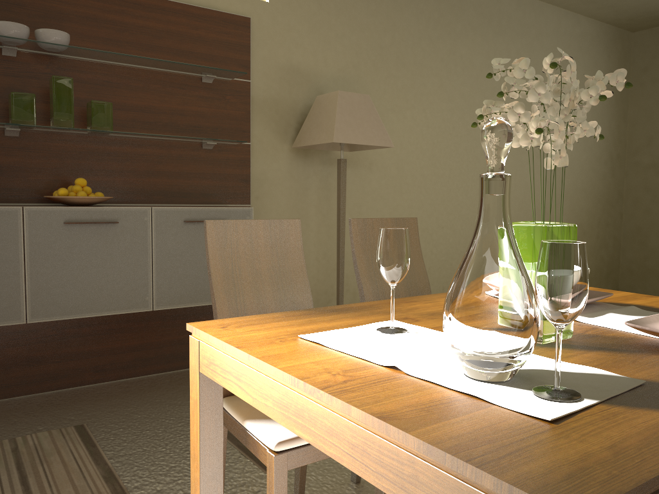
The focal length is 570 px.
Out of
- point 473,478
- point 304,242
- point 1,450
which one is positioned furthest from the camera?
point 304,242

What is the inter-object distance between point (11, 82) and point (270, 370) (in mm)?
2697

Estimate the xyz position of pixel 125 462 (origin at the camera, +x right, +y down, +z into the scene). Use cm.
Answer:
(-84, 89, 234)

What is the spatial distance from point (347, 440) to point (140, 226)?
2.47 meters

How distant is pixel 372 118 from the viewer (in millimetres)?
3752

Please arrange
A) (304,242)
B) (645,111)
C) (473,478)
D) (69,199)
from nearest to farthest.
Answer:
(473,478), (69,199), (304,242), (645,111)

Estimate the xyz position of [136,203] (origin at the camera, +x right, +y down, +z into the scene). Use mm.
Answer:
(-1140, -256, 3365)

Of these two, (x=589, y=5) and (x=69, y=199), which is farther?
(x=589, y=5)

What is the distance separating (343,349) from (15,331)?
2.59 metres

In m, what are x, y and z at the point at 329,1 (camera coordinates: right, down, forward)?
(0.00, -1.75, 4.08)

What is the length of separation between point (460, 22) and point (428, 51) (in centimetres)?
47

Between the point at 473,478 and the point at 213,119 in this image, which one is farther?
the point at 213,119

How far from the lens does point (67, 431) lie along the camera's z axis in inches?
104

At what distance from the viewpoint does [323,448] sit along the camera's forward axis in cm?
90

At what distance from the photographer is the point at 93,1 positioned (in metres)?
3.15

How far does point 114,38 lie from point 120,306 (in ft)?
4.96

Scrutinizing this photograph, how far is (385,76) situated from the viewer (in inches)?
174

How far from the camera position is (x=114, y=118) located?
3.26 meters

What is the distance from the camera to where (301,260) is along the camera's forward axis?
1984 mm

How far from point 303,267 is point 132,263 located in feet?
4.69

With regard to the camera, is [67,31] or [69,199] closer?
[69,199]

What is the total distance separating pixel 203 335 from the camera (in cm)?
127

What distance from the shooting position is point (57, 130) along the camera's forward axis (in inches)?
117
